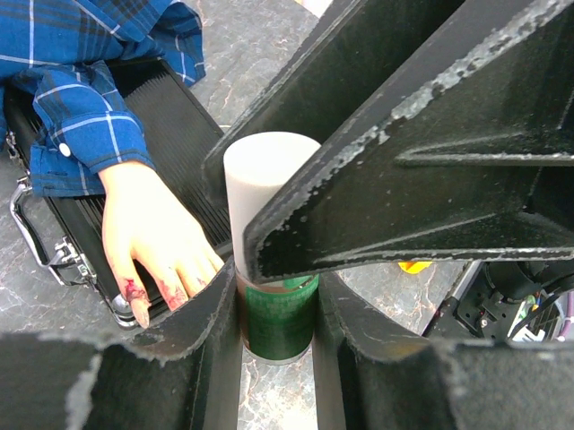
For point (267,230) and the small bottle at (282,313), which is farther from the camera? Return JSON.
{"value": "small bottle at (282,313)"}
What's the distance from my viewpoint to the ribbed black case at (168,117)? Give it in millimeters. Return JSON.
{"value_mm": 461}
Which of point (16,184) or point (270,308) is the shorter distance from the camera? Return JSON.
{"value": "point (270,308)"}
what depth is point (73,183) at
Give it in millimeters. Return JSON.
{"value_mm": 363}
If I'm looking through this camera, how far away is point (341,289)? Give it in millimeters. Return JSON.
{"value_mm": 109}
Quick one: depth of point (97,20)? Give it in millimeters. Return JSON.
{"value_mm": 412}
